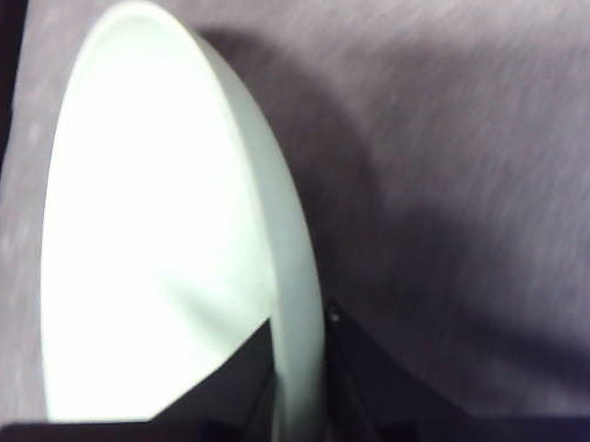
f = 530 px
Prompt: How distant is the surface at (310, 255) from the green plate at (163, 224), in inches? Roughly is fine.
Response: My estimate is 5 in.

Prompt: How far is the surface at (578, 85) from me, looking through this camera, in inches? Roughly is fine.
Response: The camera is 5 in from the surface at (578, 85).

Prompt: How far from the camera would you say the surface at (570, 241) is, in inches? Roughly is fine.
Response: Approximately 5 in.

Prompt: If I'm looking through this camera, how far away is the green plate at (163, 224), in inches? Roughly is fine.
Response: Around 8 in.

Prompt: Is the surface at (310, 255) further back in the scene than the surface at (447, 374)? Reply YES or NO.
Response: NO

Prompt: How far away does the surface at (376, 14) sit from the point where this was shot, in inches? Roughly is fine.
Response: The depth is 7 in.

